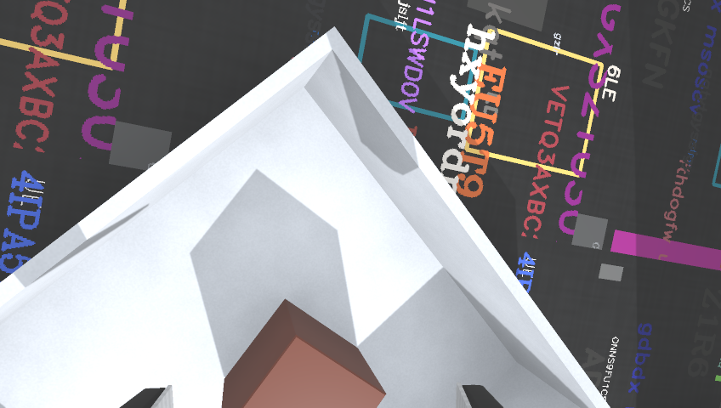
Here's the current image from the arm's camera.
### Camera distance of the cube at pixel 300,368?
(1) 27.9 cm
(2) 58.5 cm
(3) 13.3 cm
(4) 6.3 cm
3

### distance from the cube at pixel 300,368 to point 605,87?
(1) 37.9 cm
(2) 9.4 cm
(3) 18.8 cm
3

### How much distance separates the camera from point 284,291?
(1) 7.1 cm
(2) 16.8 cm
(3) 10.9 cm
2

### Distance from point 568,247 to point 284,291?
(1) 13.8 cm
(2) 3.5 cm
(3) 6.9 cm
1

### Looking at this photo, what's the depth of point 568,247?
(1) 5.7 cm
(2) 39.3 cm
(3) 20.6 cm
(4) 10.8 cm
3

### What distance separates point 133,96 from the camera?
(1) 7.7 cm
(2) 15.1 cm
2

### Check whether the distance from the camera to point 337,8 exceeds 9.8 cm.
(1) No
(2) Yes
2

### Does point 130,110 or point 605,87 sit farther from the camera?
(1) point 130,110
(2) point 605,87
2

